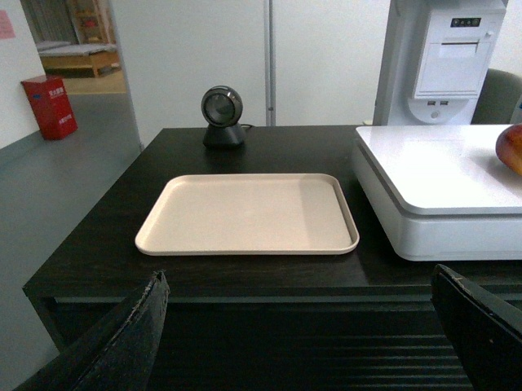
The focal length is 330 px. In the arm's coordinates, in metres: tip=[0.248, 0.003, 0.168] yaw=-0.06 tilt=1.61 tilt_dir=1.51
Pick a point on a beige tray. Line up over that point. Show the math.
Beige tray: pixel (249, 213)
Spot straight below the gripper: below the picture
Offset right in the picture ≈ -0.037 m
Offset up in the picture ≈ 0.360 m
Picture right, in the arm's axes = (cos(yaw), sin(yaw)) = (cos(-0.06), sin(-0.06)) = (0.998, -0.060)
Picture up, in the arm's axes = (-sin(yaw), cos(yaw)) = (0.060, 0.998)
Move = offset right * picture right + offset up * picture up = -0.037 * (0.998, -0.060) + 0.360 * (0.060, 0.998) = (-0.015, 0.361) m
Target = tip + move = (0.248, 0.003) + (-0.015, 0.361) = (0.233, 0.364) m
Length of the move = sqrt((-0.015)^2 + 0.361^2) = 0.361 m
Lined up to begin with (within 0.02 m)? 0.361 >= 0.02, so no
